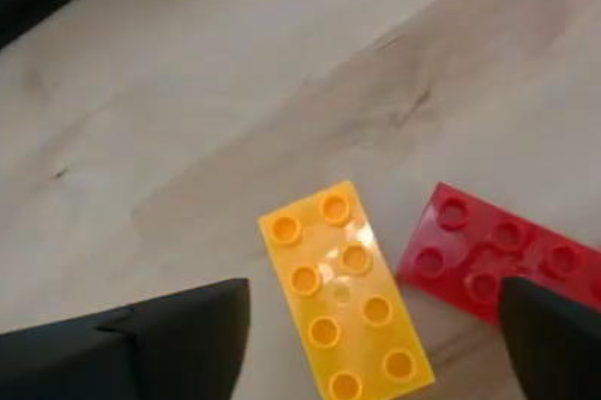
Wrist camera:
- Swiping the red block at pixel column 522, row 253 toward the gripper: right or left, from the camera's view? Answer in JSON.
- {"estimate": "left"}
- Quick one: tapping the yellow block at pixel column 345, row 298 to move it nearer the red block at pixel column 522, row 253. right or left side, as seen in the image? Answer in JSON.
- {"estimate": "left"}
